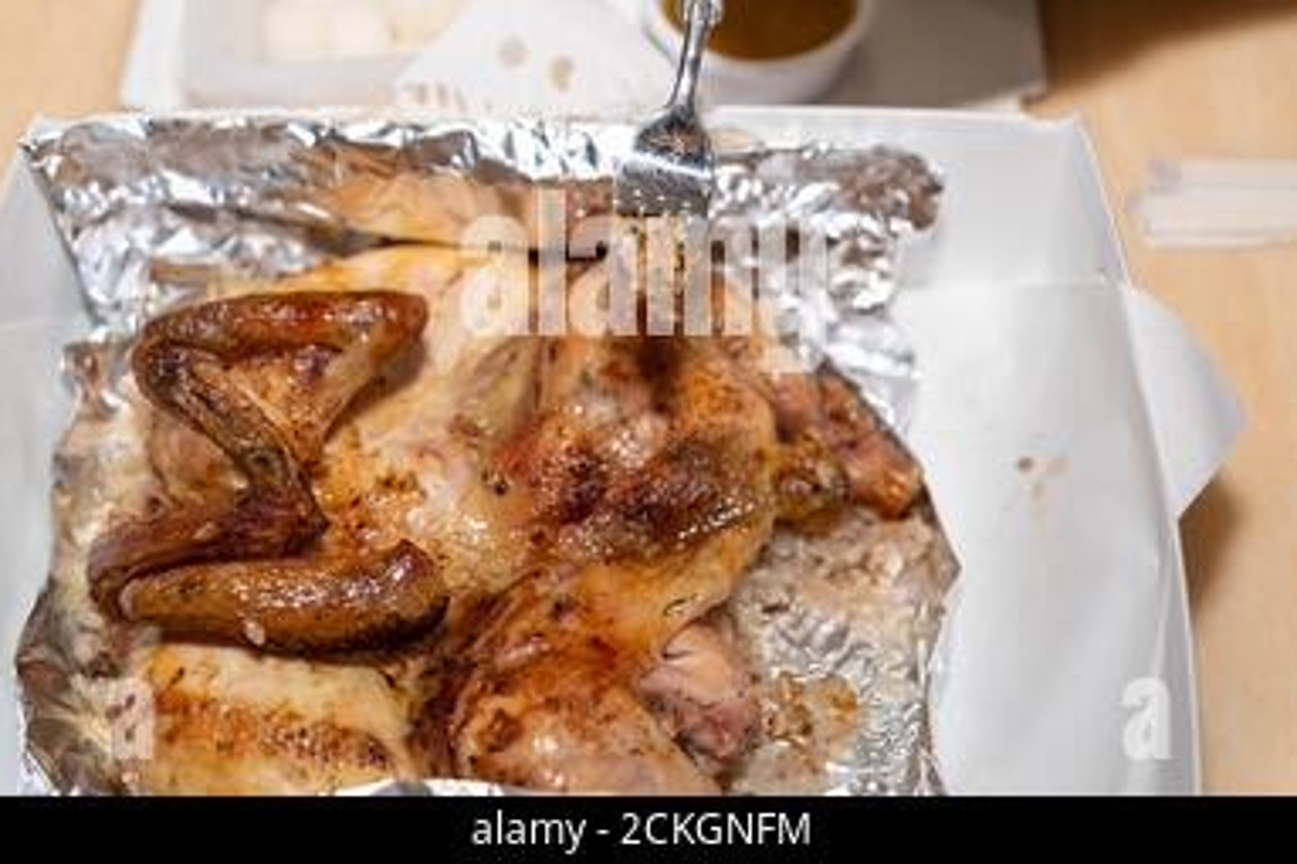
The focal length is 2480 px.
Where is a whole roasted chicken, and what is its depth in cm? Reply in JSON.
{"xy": [452, 533], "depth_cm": 68.8}
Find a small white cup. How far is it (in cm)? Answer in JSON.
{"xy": [756, 69], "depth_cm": 81.0}
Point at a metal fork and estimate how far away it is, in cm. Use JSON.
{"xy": [678, 123], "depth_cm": 72.8}
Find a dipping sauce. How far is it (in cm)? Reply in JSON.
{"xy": [770, 5], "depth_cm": 83.4}
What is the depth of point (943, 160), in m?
0.76
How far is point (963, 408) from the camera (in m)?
0.77
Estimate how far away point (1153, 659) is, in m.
0.68
